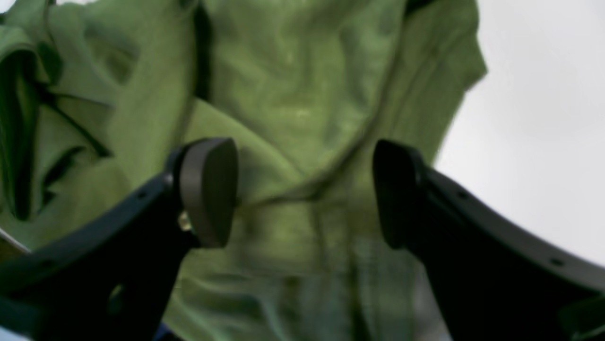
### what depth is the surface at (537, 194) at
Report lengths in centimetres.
13.1 centimetres.

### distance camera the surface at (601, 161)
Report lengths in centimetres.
12.2 centimetres.

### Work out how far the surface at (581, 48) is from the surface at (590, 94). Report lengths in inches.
0.9 inches.

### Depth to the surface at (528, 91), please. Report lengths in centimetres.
13.0 centimetres.

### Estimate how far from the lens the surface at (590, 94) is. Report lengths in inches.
4.8 inches.

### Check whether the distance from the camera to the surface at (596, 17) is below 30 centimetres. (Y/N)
Y.

